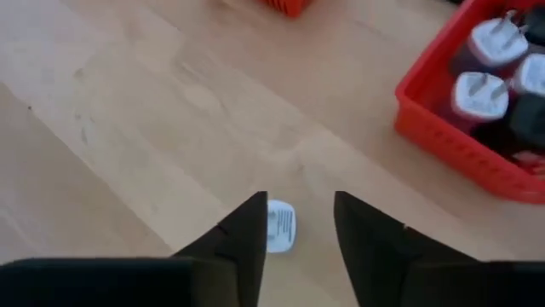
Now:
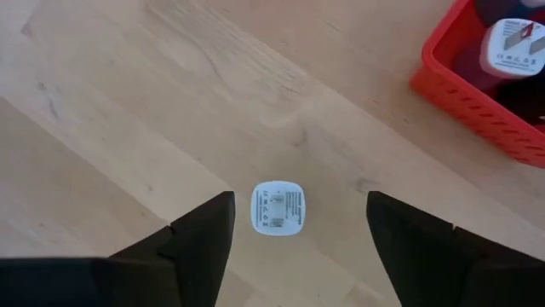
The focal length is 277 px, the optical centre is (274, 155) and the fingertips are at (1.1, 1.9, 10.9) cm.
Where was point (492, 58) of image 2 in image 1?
[461, 103]
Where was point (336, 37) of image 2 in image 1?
[331, 90]
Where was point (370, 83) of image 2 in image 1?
[360, 126]
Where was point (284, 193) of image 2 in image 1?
[276, 211]
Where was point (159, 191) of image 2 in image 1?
[163, 212]
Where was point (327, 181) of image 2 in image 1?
[319, 209]
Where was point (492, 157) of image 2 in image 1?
[478, 196]
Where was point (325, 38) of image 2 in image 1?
[322, 90]
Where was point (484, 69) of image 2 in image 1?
[456, 112]
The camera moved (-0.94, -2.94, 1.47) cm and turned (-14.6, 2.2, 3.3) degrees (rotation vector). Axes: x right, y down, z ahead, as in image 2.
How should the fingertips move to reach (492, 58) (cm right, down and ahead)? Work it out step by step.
Same point in image 1: (461, 103)
Lens distortion: small
Corrected for the turn = (461, 103) rotated by (14.6, -2.2, -3.3) degrees = (456, 15)
Shift in y = 15 - 58 = -43 px
Pixels from centre = 15 - 155 = -140 px
Depth = (focal length * move down - pixels from centre * move ahead) / shift = (277 * (-2.94) - (-140) * 1.47) / (-43) = (-814.38 - (-205.8)) / (-43) = -608.58 / (-43) = 14.2 cm
Right of the camera = (x - centre x) * depth / focal length = (492 - 274) * 14.2 / 277 = 11.2 cm
Down from the camera = (y - centre y) * depth / focal length = (58 - 155) * 14.2 / 277 = -5.0 cm
Offset = (right, down, depth) - fingertips = (11.2, -5.0, 14.2) - (1.1, 1.9, 10.9) = (10.1, -6.9, 3.3) cm
Is that point where the fingertips would close? no
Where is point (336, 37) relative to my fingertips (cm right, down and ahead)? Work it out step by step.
Same point in image 1: (331, 90)
Lens distortion: small
Corrected for the turn = (331, 90) rotated by (14.6, -2.2, -3.3) degrees = (319, 6)
Shift in y = 6 - 37 = -31 px
Pixels from centre = 6 - 155 = -149 px
Depth = (focal length * move down - pixels from centre * move ahead) / shift = (277 * (-2.94) - (-149) * 1.47) / (-31) = (-814.38 - (-219.03)) / (-31) = -595.35 / (-31) = 19.2 cm
Right of the camera = (x - centre x) * depth / focal length = (336 - 274) * 19.2 / 277 = 4.3 cm
Down from the camera = (y - centre y) * depth / focal length = (37 - 155) * 19.2 / 277 = -8.2 cm
Offset = (right, down, depth) - fingertips = (4.3, -8.2, 19.2) - (1.1, 1.9, 10.9) = (3.2, -10.1, 8.3) cm
Is that point where the fingertips would close? no
